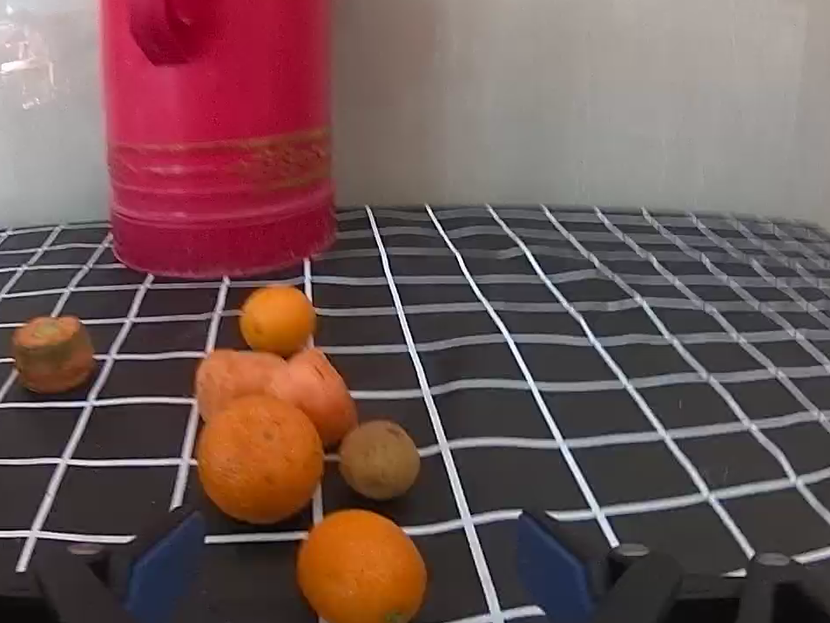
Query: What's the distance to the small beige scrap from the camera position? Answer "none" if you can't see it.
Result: none
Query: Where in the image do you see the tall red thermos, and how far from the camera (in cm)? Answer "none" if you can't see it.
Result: (222,27), 29.2 centimeters
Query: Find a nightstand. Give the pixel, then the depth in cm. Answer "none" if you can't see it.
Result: none
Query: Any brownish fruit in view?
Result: yes
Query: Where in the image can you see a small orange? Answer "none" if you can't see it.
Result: (363,572)
